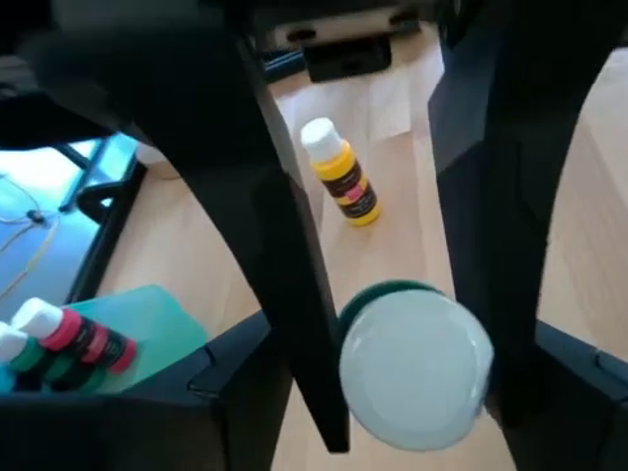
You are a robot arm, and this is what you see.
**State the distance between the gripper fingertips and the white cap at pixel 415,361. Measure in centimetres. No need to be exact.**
3

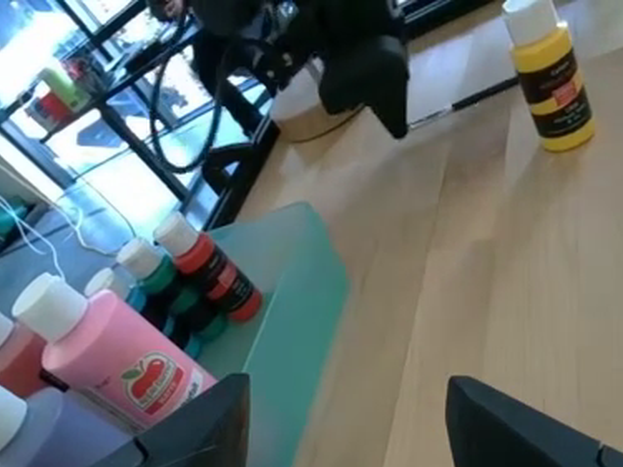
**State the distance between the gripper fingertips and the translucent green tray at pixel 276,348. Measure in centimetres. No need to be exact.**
20

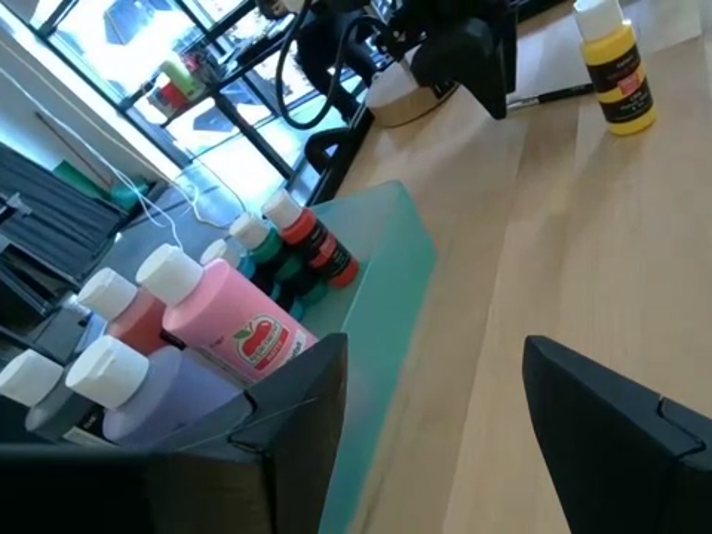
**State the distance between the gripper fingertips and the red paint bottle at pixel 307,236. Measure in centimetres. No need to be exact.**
31

